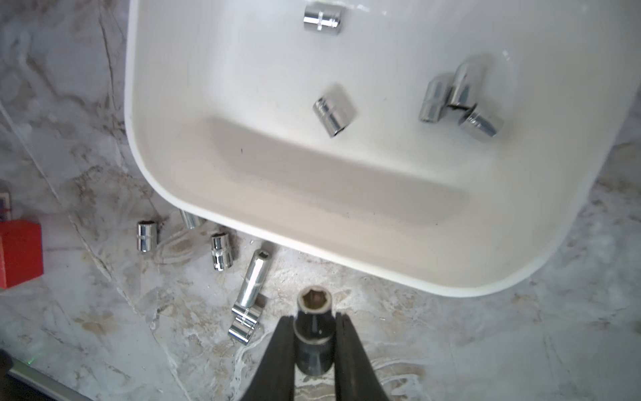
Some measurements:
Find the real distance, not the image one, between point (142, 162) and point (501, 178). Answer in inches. About 9.4 inches
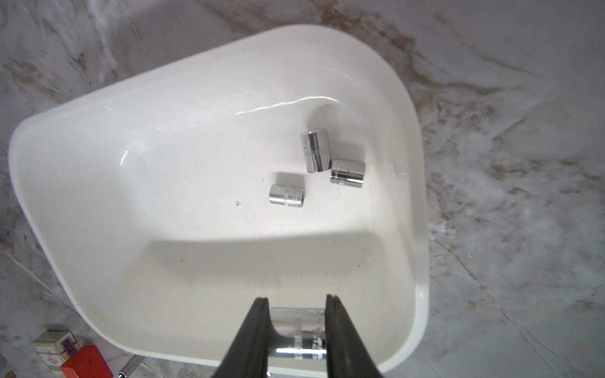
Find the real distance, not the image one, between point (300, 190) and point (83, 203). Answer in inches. About 6.9 inches
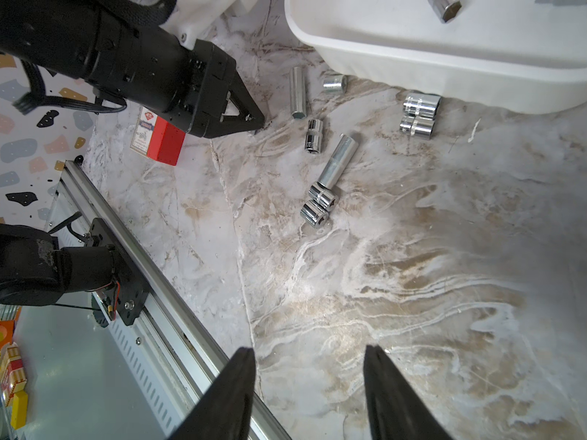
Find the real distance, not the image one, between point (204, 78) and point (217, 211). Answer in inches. About 6.5 inches
